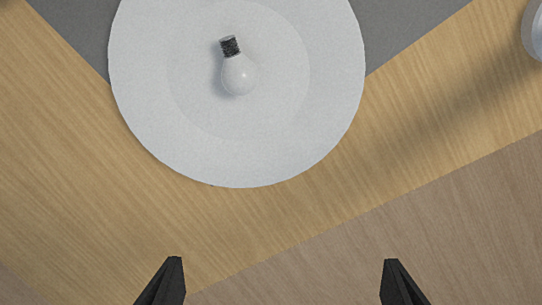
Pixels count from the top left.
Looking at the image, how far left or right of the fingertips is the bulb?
left by 0.041 metres
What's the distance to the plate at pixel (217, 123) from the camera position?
approx. 0.424 metres
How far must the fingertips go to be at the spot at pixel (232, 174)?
approx. 0.313 metres
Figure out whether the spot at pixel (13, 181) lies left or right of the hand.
left
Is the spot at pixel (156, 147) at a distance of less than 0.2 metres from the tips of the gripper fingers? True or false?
false
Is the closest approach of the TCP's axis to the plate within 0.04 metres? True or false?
false
